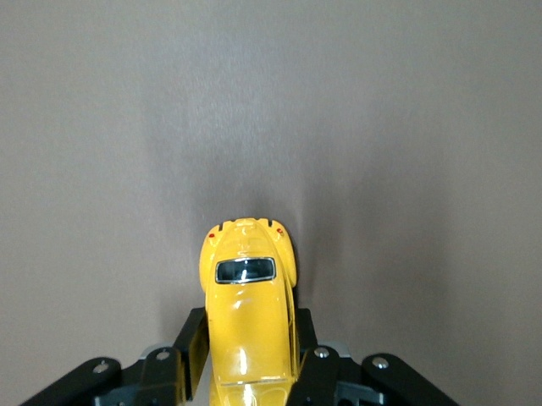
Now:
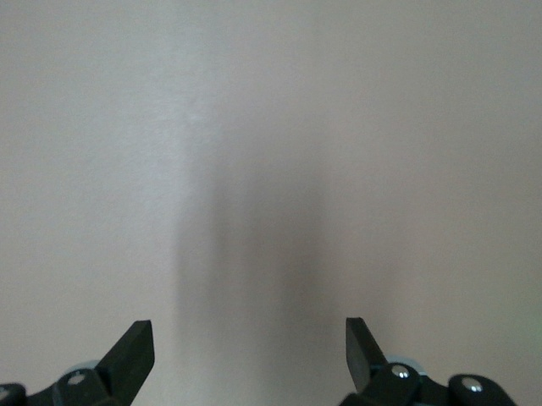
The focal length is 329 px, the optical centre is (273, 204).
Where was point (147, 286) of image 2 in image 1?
[95, 321]
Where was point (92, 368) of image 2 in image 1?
on the gripper
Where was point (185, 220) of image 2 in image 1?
[152, 192]
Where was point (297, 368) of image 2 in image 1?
out of view
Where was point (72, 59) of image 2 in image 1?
out of view
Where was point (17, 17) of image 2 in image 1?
out of view
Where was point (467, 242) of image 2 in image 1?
out of view
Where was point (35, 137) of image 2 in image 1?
out of view
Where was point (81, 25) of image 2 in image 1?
out of view
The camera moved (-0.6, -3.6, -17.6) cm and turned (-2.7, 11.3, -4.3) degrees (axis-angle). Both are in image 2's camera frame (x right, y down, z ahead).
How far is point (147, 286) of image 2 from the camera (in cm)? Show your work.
Same point in image 1: (95, 321)
Lens distortion: small
With the camera's turn undone = (95, 321) rotated by (2.7, -11.3, 4.3) degrees = (-6, 301)
Disparity in x = -6 - 147 = -153 px
Pixels from centre = -6 - 273 = -279 px
Depth = (focal length * move right - pixels from centre * move ahead) / disparity = (329 * (-0.6) - (-279) * (-17.6)) / (-153) = (-197.4 - 4910.4) / (-153) = -5107.8 / (-153) = 33.4 cm
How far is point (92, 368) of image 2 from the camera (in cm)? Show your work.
Same point in image 1: it moves with the camera, so can't triangulate
Estimated depth ~ 11.2 cm
